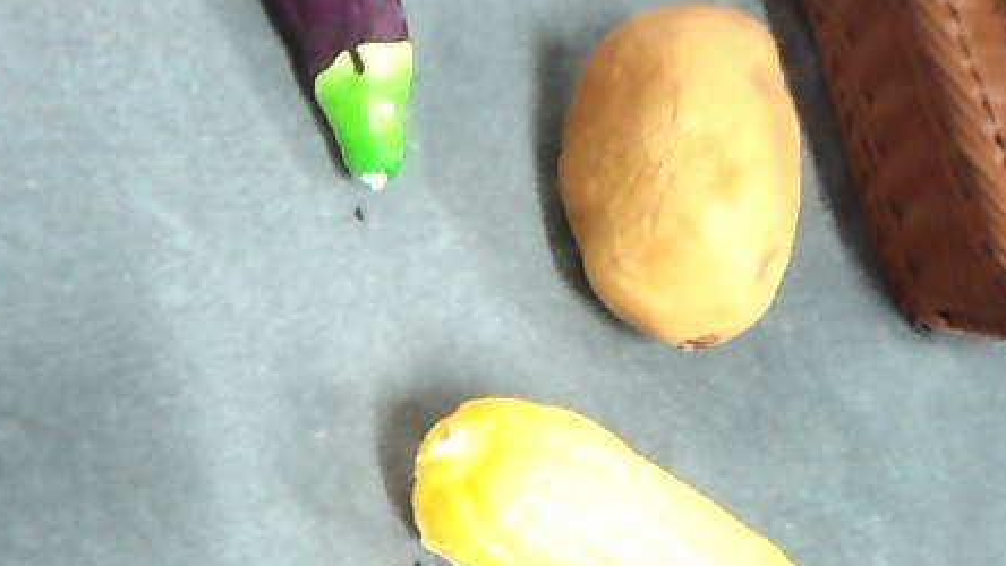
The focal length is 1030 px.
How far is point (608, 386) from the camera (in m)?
0.286
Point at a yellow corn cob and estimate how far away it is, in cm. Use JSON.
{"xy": [529, 496], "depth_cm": 21.5}
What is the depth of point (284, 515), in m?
0.223
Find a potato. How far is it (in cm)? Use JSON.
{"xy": [680, 179], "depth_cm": 25.4}
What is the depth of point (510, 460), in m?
0.216
